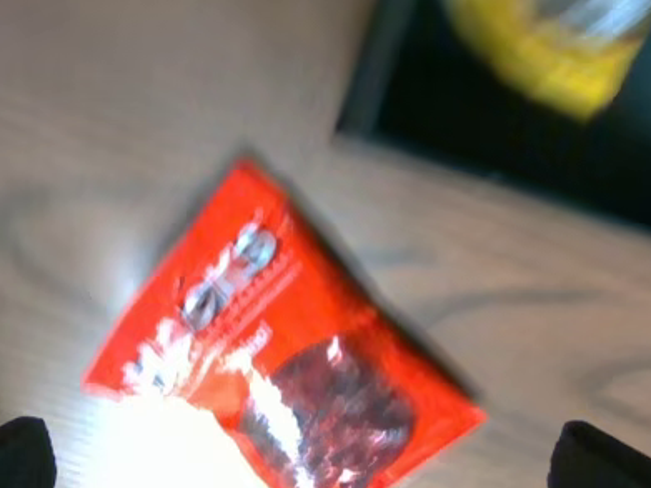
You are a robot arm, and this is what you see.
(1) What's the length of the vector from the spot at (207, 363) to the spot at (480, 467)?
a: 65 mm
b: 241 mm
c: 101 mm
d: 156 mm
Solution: d
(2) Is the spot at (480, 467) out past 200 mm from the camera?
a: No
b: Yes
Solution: b
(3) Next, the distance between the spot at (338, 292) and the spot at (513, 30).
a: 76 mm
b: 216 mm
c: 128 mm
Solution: c
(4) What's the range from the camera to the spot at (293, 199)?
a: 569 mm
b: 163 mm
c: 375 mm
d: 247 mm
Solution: d
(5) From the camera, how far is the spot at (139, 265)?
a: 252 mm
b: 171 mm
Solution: a
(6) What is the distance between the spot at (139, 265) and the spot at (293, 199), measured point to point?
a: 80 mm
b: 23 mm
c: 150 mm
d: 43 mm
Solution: a
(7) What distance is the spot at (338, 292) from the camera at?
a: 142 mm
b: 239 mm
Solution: b
